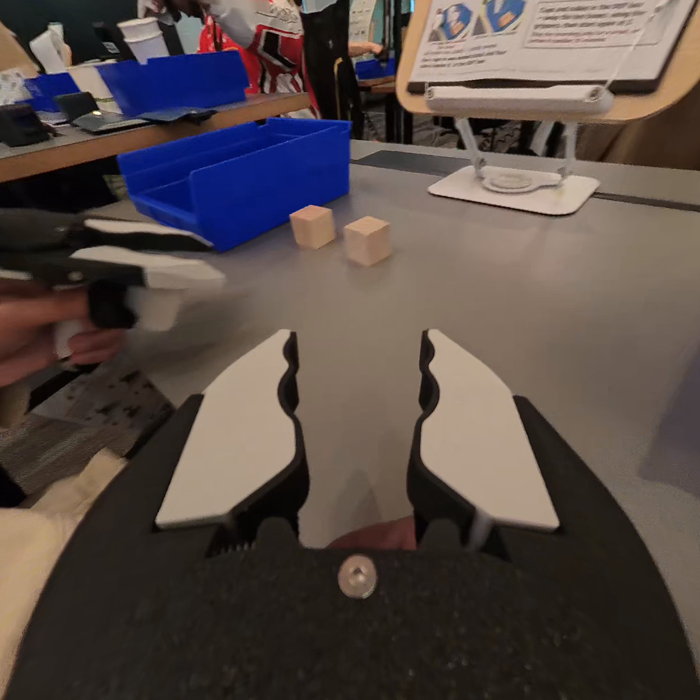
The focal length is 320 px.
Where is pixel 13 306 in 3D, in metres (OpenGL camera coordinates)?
(-0.223, 0.029, -0.222)

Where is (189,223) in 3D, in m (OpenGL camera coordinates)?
(-0.201, 0.159, -0.416)

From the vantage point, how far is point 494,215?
17.49 inches

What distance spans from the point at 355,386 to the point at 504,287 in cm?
19.2

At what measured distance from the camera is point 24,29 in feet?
8.447

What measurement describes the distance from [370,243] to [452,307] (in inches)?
4.86

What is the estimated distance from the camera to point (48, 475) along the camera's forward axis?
1.074m

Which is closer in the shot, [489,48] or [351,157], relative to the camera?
[489,48]

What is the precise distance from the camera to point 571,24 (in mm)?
332

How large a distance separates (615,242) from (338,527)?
0.425 metres

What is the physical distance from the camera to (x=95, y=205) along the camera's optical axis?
31.85 inches

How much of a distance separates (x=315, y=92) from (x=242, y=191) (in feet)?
4.644

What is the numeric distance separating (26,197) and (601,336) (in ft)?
3.444

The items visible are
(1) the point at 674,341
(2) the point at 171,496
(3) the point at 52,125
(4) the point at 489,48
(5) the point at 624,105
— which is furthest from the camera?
(3) the point at 52,125

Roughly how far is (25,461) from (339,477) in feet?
4.809

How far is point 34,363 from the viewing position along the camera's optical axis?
256mm

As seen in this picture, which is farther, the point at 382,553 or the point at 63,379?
the point at 63,379

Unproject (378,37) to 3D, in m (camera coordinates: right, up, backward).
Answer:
(0.326, 3.346, -3.470)

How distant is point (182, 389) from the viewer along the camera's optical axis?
0.869 ft

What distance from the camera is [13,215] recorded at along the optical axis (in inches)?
9.20

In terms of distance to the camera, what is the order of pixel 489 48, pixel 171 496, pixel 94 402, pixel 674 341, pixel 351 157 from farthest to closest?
1. pixel 351 157
2. pixel 94 402
3. pixel 489 48
4. pixel 674 341
5. pixel 171 496

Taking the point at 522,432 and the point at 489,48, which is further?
the point at 489,48

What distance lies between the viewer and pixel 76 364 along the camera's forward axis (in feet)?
0.887
